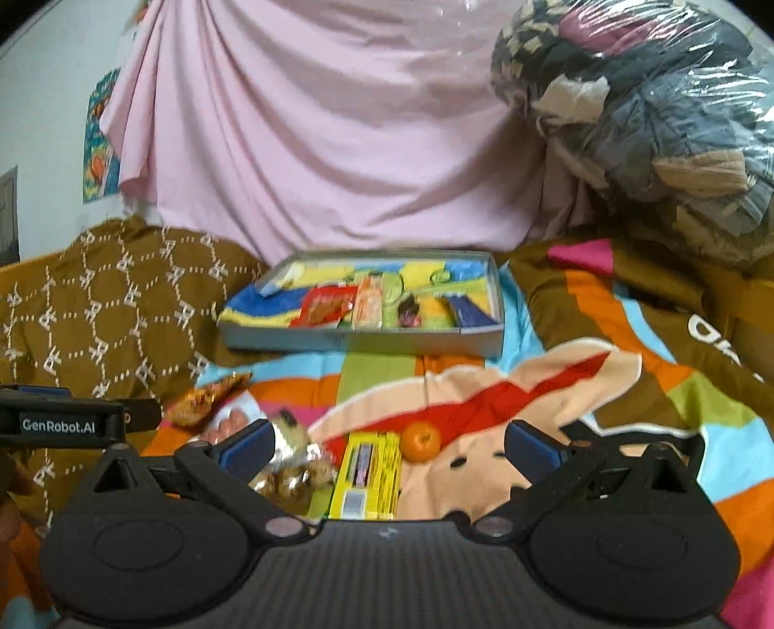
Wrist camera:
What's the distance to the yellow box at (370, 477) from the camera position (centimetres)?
27.4
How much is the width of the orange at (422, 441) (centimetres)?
3.6
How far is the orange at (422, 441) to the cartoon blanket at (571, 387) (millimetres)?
138
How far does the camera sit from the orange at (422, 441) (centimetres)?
29.8
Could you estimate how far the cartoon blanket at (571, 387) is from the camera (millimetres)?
282
